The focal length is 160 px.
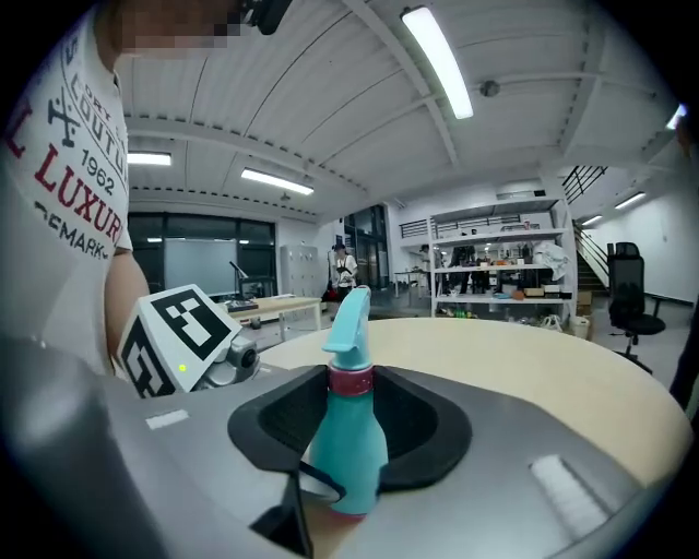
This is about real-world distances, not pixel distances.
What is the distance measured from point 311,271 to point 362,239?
2302 millimetres

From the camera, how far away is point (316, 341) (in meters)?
0.553

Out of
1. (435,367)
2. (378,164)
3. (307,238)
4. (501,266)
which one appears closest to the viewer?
(435,367)

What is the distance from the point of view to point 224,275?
3.272 m

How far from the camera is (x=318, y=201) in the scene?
3.706 metres

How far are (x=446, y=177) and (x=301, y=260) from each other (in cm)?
348.7

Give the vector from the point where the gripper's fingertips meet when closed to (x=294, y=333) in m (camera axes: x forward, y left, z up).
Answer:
(2.724, 0.996, -0.845)

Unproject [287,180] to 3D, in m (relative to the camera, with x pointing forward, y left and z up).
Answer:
(2.177, 0.941, 1.565)

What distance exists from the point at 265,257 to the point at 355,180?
9.362ft

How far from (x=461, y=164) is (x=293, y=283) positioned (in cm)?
412.7

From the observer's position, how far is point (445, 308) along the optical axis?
2434mm

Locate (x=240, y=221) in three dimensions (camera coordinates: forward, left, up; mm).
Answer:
(3474, 2671, 1540)

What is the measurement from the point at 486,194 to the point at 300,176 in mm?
6141

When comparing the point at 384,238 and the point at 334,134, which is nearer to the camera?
the point at 334,134

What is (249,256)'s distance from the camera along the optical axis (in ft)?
12.088

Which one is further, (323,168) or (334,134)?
(323,168)

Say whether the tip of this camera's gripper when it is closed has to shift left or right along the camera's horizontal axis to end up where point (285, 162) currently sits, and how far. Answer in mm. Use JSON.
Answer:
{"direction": "left", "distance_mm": 925}

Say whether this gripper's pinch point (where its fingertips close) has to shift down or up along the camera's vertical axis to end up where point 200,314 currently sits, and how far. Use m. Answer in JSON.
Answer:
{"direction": "up", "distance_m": 0.028}

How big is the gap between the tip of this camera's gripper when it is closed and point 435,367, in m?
0.349

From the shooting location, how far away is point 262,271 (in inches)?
155.25

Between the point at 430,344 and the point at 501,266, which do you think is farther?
the point at 501,266

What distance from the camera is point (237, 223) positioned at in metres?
3.423

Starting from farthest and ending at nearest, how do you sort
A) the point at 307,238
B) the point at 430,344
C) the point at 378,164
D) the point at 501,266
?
the point at 307,238
the point at 378,164
the point at 501,266
the point at 430,344

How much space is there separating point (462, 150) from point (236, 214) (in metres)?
4.605

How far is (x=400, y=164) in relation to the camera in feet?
7.917

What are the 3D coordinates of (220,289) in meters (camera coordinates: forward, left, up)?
(3.210, 2.969, -0.137)

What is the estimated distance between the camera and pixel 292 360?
41.8cm
